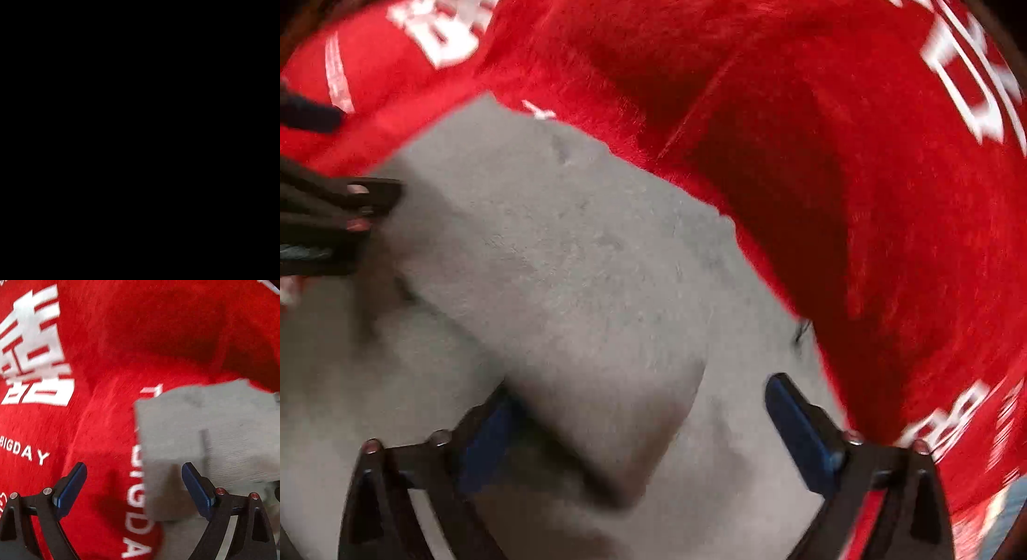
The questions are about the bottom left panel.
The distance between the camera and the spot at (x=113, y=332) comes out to 18.7 centimetres.
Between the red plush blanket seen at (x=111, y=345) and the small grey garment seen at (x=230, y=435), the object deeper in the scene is the red plush blanket.
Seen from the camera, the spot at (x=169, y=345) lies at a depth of 18.7 centimetres.
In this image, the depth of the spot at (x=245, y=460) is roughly 12.7 centimetres.
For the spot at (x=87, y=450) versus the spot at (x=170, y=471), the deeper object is the spot at (x=87, y=450).
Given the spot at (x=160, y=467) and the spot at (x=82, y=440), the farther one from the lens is the spot at (x=82, y=440).
